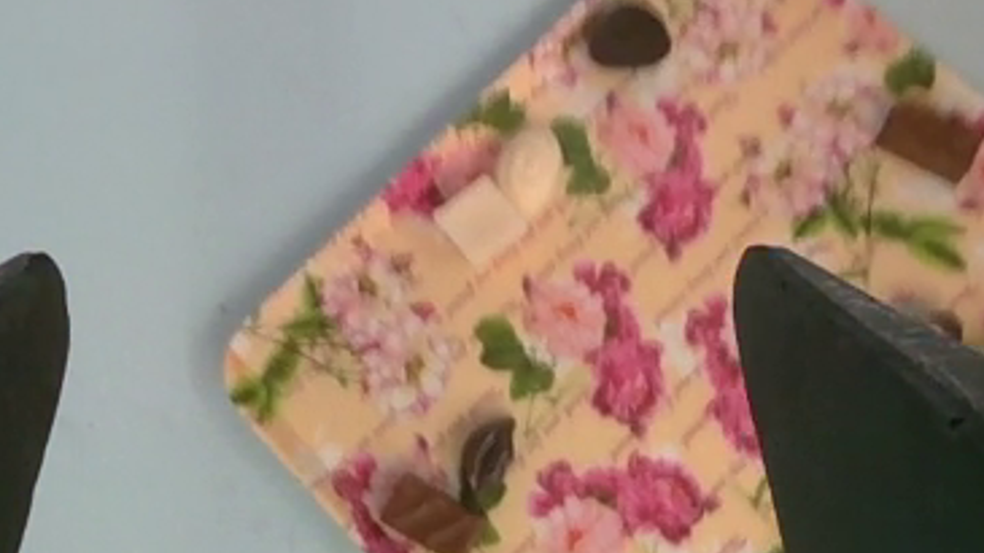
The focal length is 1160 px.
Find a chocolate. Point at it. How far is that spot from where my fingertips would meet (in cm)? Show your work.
Where the fingertips would meet: pixel (391, 270), depth ≈ 14.9 cm
Chocolate: pixel (421, 513), depth ≈ 42.1 cm
Forward = object depth − fingertip depth = 42.1 − 14.9 = 27.2 cm
Right of the fingertips ≈ 0.7 cm
Down from the fingertips ≈ 12.1 cm
Straight-line distance = √(forward² + right² + down²) = √(27.2² + 0.7² + 12.1²) = 29.8 cm
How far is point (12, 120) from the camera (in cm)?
49.8
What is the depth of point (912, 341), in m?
0.107
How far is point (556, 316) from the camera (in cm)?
45.3
